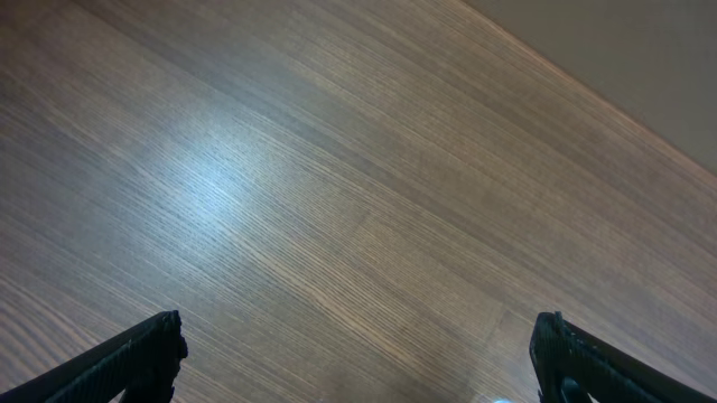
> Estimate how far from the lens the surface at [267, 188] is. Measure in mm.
roughly 350 mm
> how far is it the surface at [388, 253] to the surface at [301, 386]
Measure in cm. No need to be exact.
roughly 14 cm
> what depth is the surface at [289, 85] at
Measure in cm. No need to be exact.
roughly 38 cm
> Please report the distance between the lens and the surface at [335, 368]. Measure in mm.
roughly 319 mm
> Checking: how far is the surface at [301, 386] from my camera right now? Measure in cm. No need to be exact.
roughly 31 cm
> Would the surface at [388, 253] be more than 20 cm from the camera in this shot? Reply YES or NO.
YES
